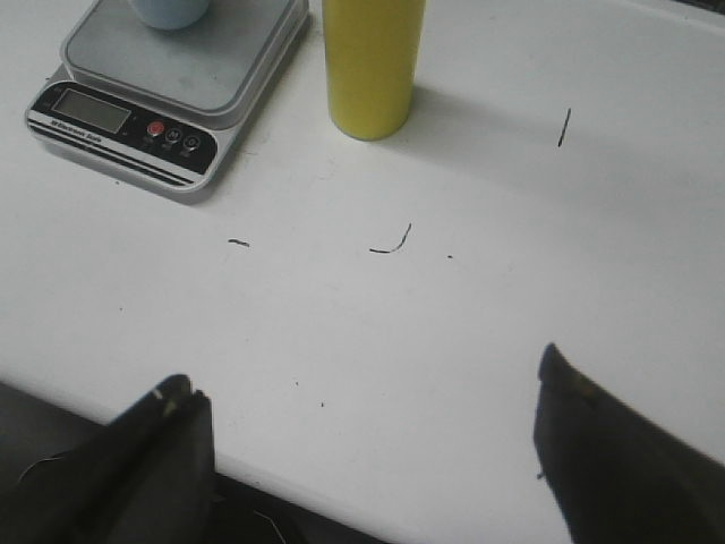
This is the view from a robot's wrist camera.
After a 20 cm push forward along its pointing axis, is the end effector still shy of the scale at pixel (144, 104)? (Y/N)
Y
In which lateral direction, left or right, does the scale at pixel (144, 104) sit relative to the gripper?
left
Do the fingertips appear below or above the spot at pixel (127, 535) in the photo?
above
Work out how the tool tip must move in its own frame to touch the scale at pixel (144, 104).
left by 16.0 cm; up by 3.3 cm; forward by 31.8 cm
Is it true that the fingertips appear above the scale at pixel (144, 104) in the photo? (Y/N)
N
